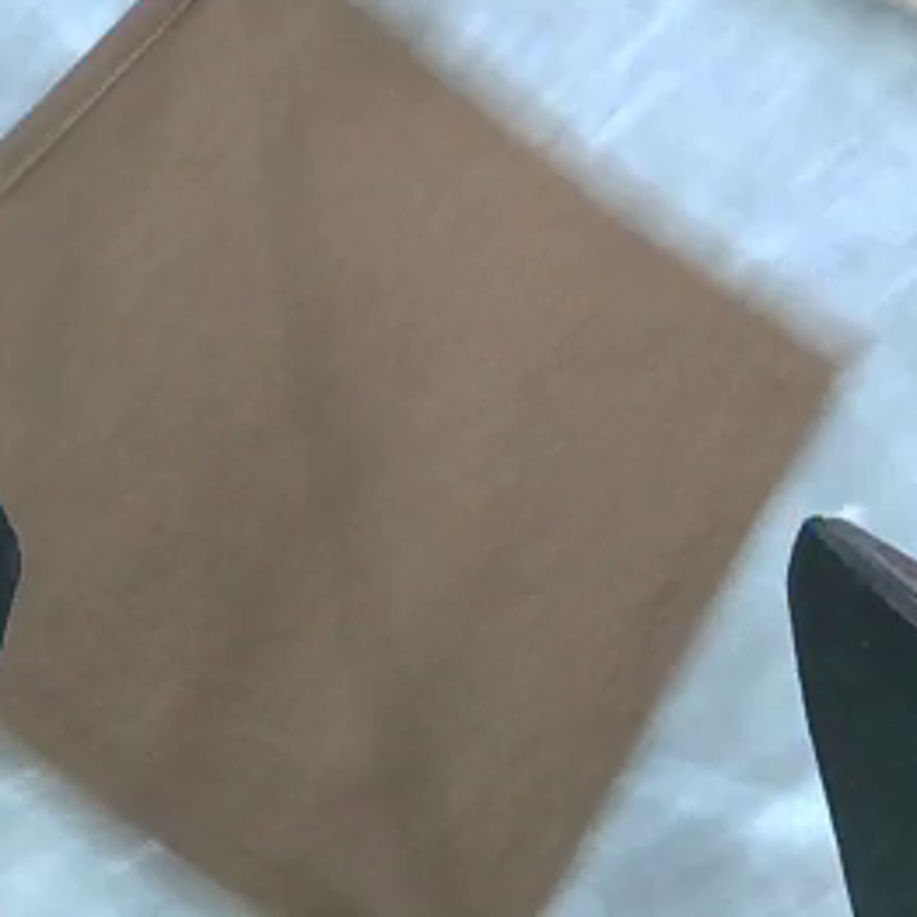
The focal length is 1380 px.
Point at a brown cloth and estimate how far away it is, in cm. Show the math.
Pixel: (386, 460)
Endpoints: (56, 769), (512, 136)
Span in the image = √((512 − 56)² + (769 − 136)²) = 780 px
Real span ≈ 23.1 cm
Distance from the camera = focal length × real span / span in the image = 1380 × 23.1 / 780 = 40.9 cm
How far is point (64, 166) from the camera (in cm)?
39.7
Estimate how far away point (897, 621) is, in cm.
11.3
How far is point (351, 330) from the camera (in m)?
0.400
